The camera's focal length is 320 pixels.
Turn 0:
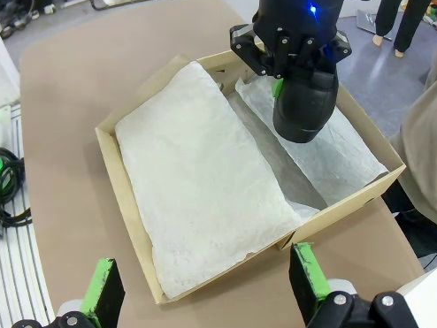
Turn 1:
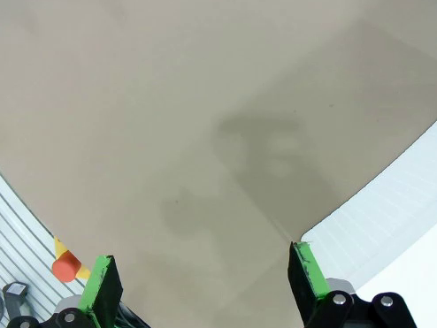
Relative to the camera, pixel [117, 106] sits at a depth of 31.3 cm.
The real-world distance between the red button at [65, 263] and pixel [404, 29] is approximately 52.4 cm.
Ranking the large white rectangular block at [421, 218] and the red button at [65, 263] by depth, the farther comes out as the red button.
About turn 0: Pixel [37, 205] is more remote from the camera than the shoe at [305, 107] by 17.5 cm.
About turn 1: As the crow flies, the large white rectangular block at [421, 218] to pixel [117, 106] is 30.1 cm.
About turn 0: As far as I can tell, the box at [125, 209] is 47.6 cm from the camera.
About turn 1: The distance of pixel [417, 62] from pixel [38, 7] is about 43.0 cm.
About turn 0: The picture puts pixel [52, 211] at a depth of 50.8 cm.
